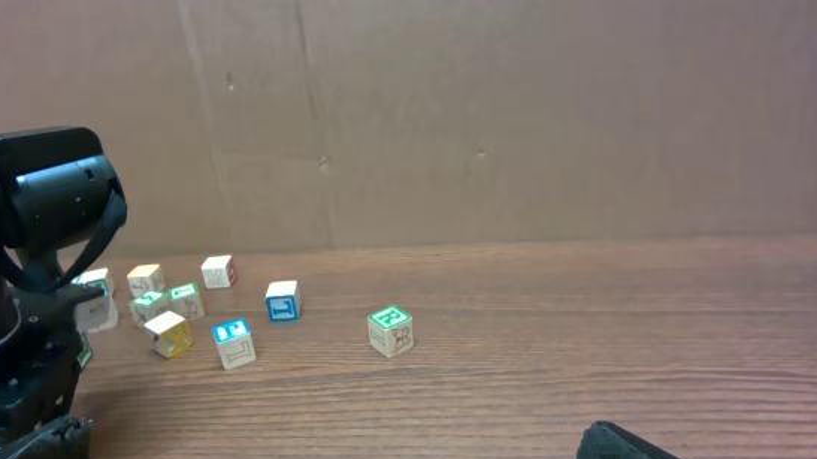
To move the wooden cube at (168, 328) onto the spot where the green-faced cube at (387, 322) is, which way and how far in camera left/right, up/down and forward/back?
right 20.4 cm, then up 1.0 cm, then back 3.8 cm

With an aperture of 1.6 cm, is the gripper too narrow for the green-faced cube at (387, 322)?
yes

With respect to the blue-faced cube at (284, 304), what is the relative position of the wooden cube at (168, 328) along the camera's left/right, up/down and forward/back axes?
left 10.5 cm, then down 2.0 cm, then back 3.5 cm

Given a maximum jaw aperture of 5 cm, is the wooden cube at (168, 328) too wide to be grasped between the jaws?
no

